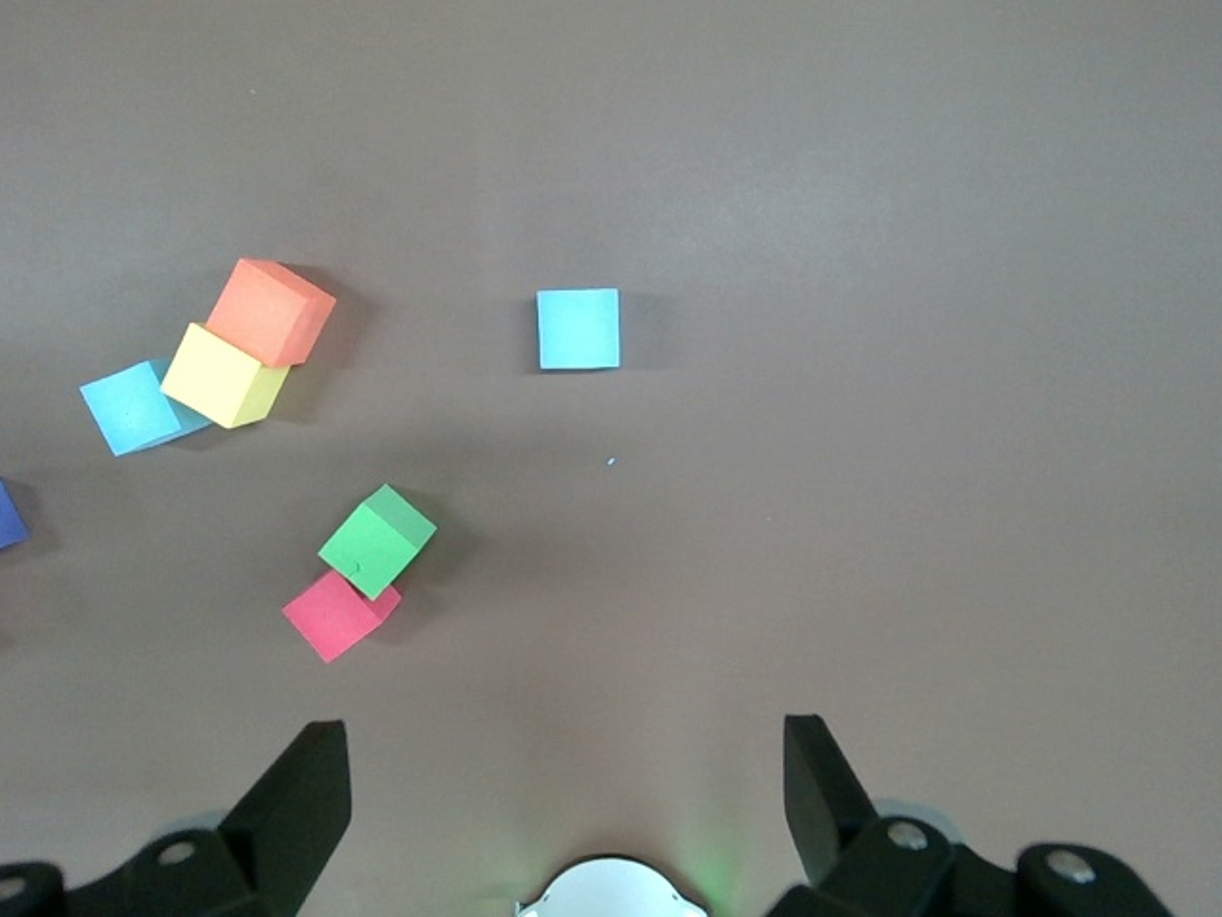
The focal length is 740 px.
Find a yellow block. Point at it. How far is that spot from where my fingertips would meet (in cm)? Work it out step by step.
Where the fingertips would meet: at (566, 730), depth ~ 16.4 cm
Yellow block: at (218, 381), depth ~ 56.7 cm
Ahead = object depth - fingertip depth = 56.7 - 16.4 = 40.3 cm
Right of the fingertips ~ -29.6 cm
Down from the fingertips ~ -12.2 cm
Total distance = sqrt(ahead**2 + right**2 + down**2) = sqrt(40.3**2 + (-29.6)**2 + (-12.2)**2) = 51.5 cm
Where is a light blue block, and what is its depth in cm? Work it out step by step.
Position in the image: (579, 319)
Edge pixels: (538, 331), (616, 328)
Apparent span = sqrt((616 - 538)**2 + (331 - 328)**2) = 78 px
Physical span ~ 5.9 cm
Distance from the camera = focal length * physical span / apparent span = 740 * 5.9 / 78 = 56.0 cm
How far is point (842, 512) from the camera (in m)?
0.64
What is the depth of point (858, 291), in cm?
60.6
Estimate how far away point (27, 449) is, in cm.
64.3
